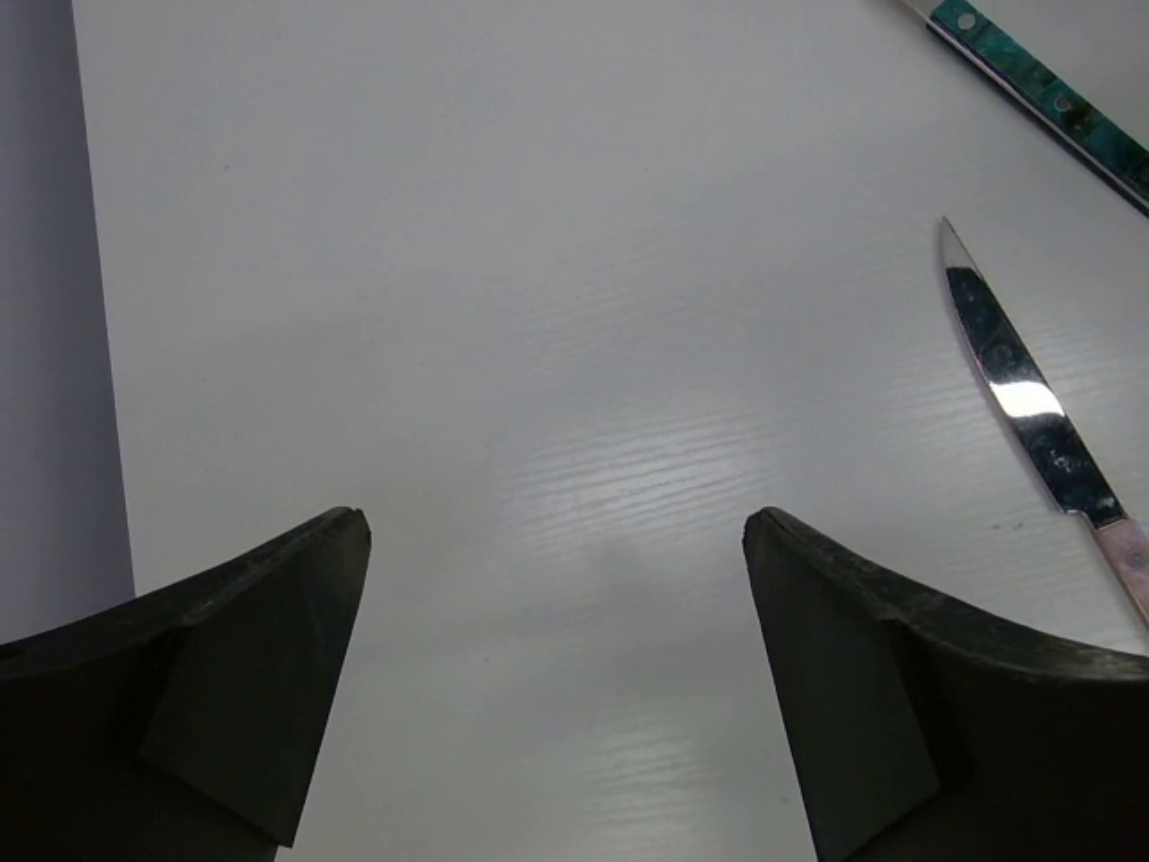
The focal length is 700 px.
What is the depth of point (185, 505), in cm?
31.8
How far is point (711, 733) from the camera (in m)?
0.254
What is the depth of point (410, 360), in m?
0.301
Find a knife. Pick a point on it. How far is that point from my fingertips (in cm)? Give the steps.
Where the fingertips would meet: at (551, 517), depth ≈ 14.9 cm
Knife: at (1067, 467), depth ≈ 23.8 cm
Ahead = object depth - fingertip depth = 23.8 - 14.9 = 8.9 cm
Right of the fingertips ≈ 17.3 cm
Down from the fingertips ≈ -0.7 cm
Total distance = √(ahead² + right² + down²) = √(8.9² + 17.3² + (-0.7)²) = 19.5 cm
